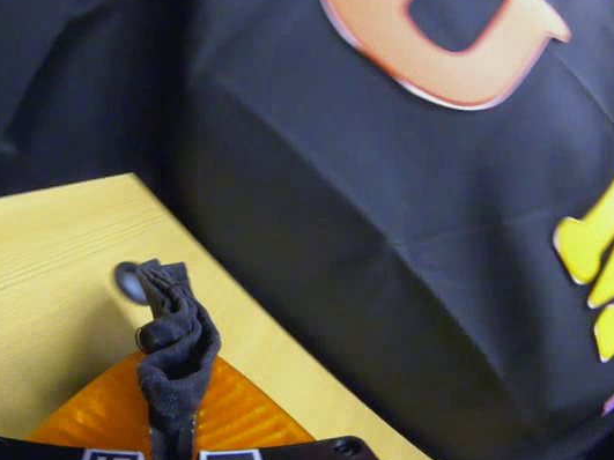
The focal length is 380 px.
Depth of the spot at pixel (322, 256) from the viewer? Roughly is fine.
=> 443 mm
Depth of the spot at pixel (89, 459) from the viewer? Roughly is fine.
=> 57 mm
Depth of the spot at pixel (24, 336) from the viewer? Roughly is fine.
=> 188 mm
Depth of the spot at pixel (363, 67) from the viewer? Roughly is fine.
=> 380 mm
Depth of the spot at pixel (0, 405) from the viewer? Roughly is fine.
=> 142 mm
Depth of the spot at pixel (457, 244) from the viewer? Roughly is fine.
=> 417 mm
